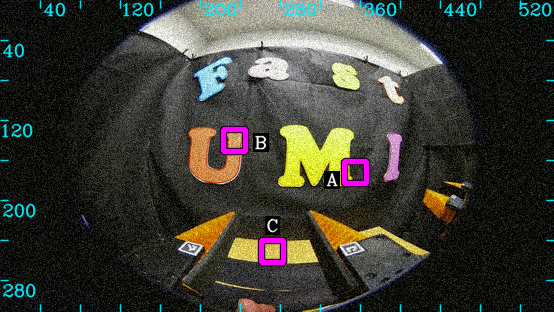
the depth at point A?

about 612 mm

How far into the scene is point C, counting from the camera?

about 483 mm

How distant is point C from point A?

about 583 mm

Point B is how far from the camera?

about 640 mm

